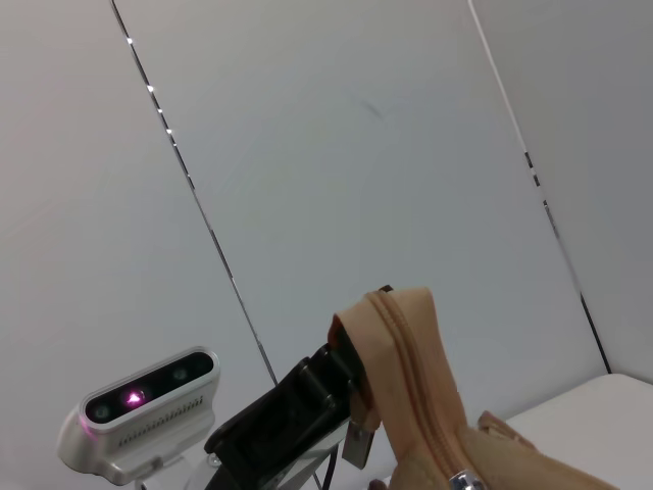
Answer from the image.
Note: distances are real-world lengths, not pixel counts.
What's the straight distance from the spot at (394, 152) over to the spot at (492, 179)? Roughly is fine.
That's roughly 13 cm.
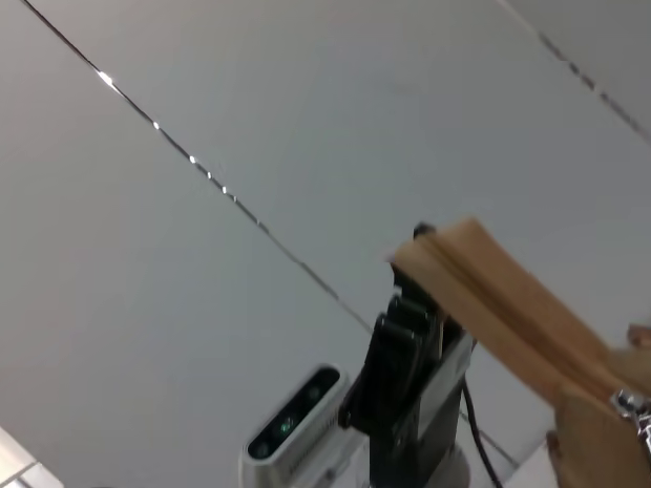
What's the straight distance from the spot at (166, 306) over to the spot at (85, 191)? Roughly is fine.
That's roughly 16 cm.
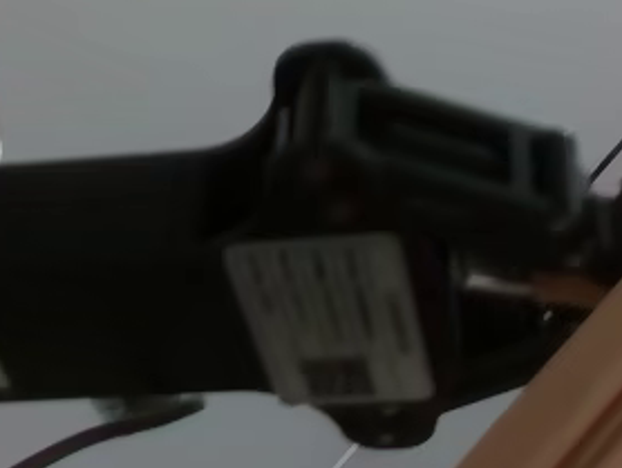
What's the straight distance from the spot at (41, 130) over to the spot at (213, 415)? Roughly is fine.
That's roughly 21 cm.
